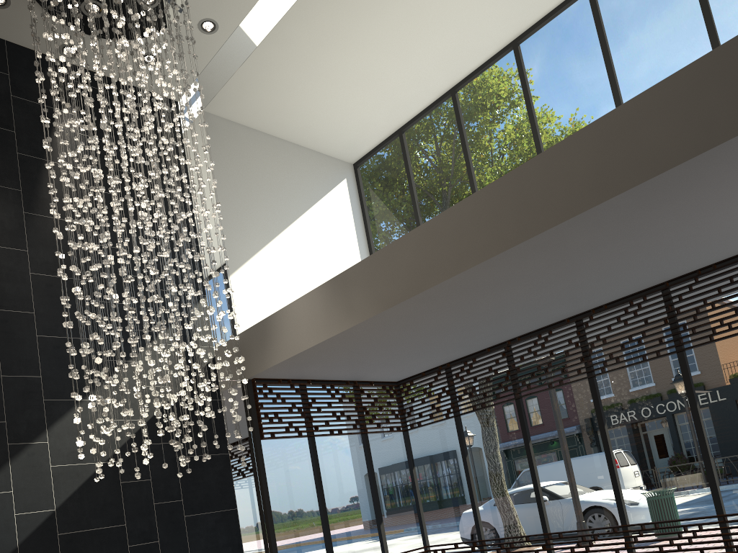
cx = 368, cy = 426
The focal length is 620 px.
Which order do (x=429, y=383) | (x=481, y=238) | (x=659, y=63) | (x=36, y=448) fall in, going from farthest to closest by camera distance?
(x=429, y=383)
(x=659, y=63)
(x=36, y=448)
(x=481, y=238)

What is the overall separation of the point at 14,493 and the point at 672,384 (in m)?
5.68

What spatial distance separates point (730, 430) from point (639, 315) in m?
1.31

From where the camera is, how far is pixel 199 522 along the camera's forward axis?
5.87m

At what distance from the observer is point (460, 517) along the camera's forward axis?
24.5 ft

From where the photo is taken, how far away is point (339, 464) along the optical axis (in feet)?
23.7

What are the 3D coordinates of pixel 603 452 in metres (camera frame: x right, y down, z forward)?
(2.33, 0.27, 6.18)

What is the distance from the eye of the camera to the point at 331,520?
22.8ft

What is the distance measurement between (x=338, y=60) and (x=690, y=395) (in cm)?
492

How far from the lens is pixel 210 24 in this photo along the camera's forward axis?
232 inches

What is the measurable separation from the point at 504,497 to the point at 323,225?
407cm

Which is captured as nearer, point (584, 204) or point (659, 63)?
point (584, 204)

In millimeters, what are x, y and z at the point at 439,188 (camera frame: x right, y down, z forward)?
(861, -2882, 7539)

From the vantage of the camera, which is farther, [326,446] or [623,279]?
[326,446]

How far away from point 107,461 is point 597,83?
5.87 meters

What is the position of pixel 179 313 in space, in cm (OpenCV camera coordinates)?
(-133, -79, 437)

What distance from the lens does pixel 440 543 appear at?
7708 mm

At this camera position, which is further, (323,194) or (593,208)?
(323,194)

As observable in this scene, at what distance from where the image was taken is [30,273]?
5.30m

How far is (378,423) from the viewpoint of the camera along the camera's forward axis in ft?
25.1

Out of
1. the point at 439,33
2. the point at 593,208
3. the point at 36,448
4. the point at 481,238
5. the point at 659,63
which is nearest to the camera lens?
the point at 593,208

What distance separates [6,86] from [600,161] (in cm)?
513

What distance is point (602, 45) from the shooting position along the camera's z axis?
6028 millimetres
